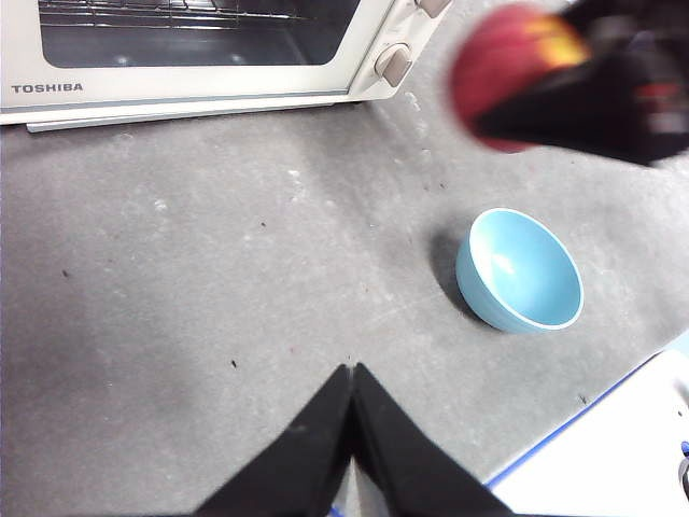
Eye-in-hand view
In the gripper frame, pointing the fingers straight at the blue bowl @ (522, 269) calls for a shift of 17 centimetres to the right and 11 centimetres down.
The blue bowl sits 49 centimetres from the camera.
